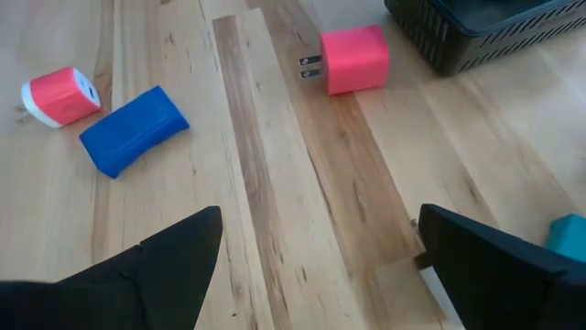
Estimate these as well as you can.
If this picture were rotated 90 degrees clockwise, which of the teal block at <566, 239> or the red charger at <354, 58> would be further left?
The teal block
If the red charger tows the teal block at <566, 239> behind it, which way is the pair heading in the image, right or left?
Left
Someone told to hand over the left one of the red charger and the teal block at <566, 239>, as seen in this photo, gives the red charger. Was that wrong?
No
